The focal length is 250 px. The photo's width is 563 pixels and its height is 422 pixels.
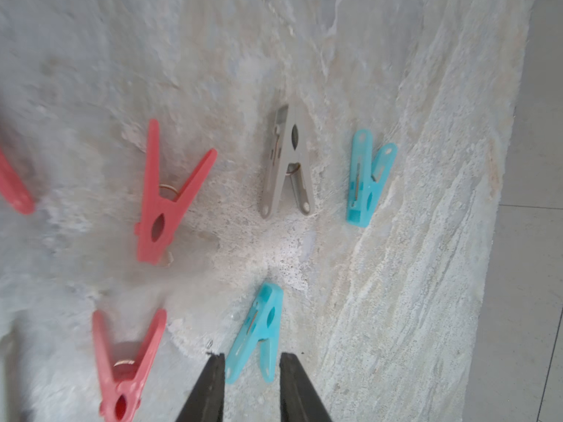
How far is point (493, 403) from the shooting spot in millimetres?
356

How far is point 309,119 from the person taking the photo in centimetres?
14.9

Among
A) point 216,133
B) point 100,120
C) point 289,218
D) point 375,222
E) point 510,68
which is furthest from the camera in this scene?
point 510,68

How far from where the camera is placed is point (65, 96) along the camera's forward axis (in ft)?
0.286

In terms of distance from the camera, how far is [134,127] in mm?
101

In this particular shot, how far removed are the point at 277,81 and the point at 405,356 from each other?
24.5cm

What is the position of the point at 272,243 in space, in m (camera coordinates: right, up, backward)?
(-0.006, -0.018, -0.146)

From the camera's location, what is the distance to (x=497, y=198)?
0.959 feet

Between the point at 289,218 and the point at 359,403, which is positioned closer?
the point at 289,218

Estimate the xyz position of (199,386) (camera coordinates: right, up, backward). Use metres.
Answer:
(-0.025, -0.050, -0.071)

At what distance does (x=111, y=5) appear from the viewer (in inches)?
3.66

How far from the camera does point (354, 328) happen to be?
0.196 m

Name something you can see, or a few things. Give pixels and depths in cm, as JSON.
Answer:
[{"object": "red clothespin", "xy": [164, 209], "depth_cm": 10.0}, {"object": "bench", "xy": [388, 295], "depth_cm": 21.3}, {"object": "teal clothespin", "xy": [260, 326], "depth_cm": 13.4}, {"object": "grey clothespin", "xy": [288, 160], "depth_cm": 13.1}]

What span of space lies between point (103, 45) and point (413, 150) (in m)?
0.204

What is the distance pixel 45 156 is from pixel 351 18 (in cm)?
17.2

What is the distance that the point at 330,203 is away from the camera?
0.167 metres

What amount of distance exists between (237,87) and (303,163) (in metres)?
0.049
